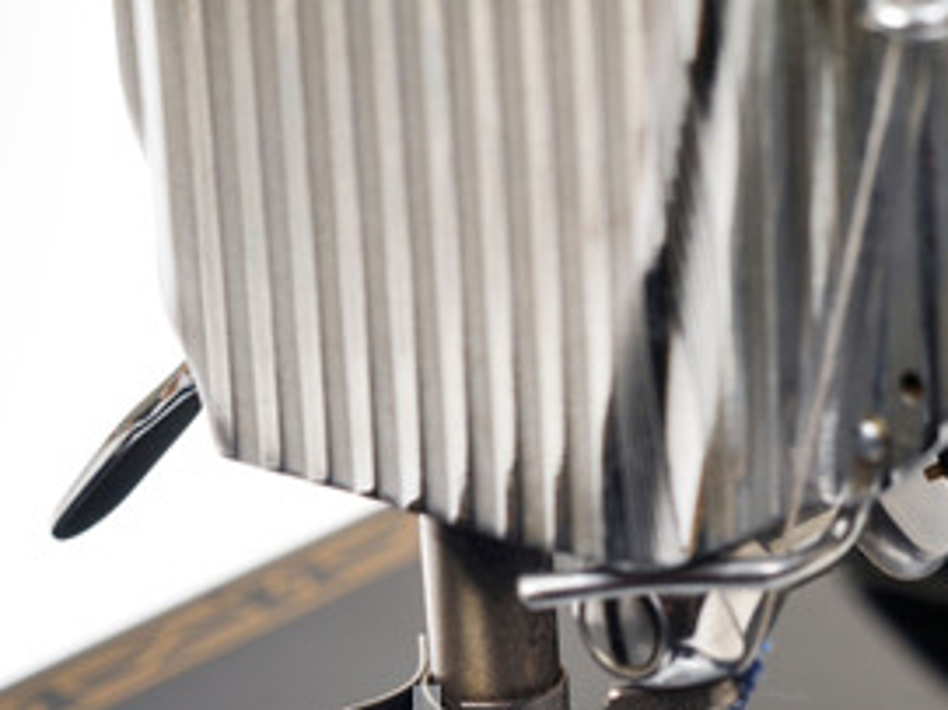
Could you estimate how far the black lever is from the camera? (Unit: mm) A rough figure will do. Approx. 335 mm.
